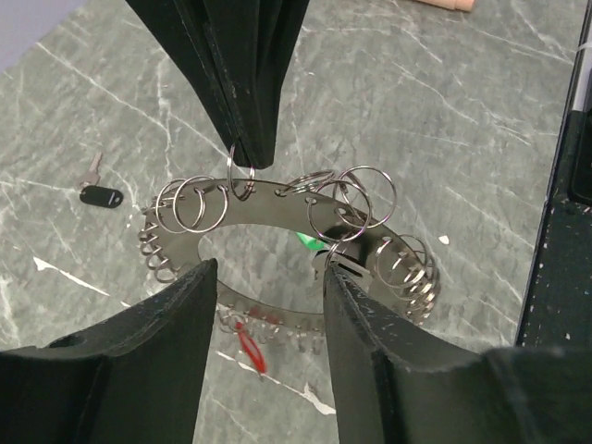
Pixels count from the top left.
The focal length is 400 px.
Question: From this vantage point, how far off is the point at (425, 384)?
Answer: 4.5 centimetres.

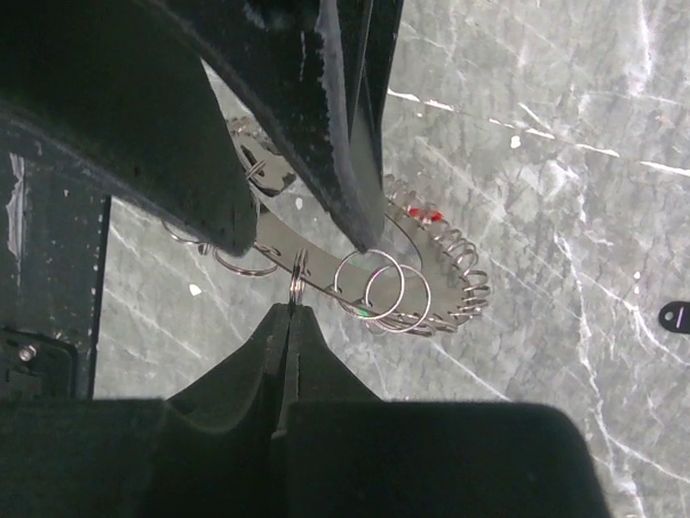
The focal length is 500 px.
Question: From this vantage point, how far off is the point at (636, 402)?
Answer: 37.2 centimetres.

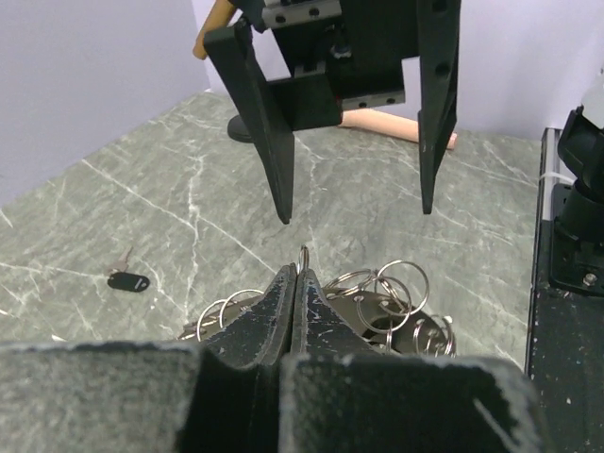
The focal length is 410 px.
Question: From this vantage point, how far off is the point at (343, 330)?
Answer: 8.8 centimetres.

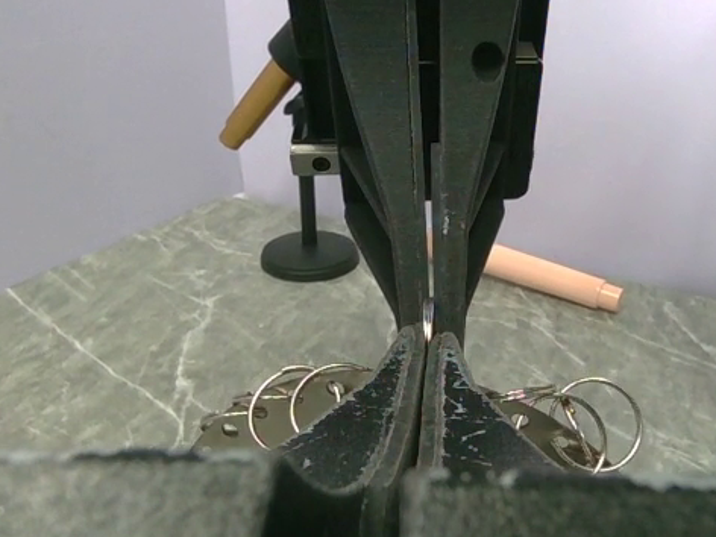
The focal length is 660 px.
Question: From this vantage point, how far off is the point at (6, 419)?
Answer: 53.3 centimetres.

